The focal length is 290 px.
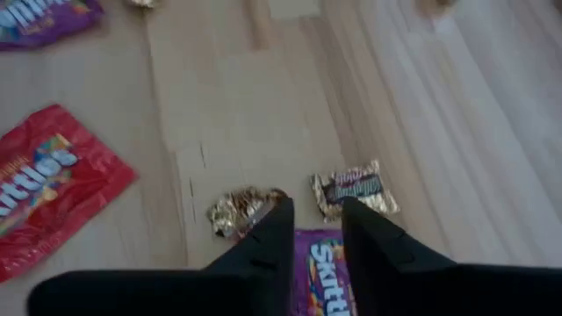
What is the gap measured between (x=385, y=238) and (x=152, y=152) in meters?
0.15

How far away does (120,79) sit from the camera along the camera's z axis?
7.45 inches

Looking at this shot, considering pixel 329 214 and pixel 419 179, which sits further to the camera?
pixel 419 179

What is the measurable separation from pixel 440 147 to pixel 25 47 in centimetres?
29.2

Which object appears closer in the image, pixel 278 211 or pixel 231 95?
pixel 278 211

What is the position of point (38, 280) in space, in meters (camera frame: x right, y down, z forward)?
(-0.129, 0.063, 0.149)

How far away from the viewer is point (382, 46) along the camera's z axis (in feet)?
0.76

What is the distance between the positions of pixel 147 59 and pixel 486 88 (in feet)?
0.86

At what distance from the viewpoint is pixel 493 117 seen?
0.23 metres

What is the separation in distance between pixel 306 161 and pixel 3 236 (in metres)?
0.17

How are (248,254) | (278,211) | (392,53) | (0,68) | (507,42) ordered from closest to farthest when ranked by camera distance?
1. (248,254)
2. (278,211)
3. (0,68)
4. (392,53)
5. (507,42)

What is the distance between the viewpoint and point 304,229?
177 mm

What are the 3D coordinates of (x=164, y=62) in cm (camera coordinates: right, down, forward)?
(-8.3, -6.7, 19.8)

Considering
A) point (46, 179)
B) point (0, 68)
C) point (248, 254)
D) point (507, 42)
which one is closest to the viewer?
point (248, 254)

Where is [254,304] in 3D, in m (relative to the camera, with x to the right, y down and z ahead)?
(-0.005, 0.022, 0.044)

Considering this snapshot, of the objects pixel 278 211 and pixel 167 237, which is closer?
pixel 278 211

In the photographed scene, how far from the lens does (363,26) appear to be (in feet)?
0.77

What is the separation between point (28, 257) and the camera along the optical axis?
5.83 inches

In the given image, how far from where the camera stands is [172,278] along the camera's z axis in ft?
0.12

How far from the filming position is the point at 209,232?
168 millimetres

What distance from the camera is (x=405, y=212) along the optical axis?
191mm

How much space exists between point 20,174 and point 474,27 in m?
0.35

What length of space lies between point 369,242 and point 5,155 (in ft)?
0.65
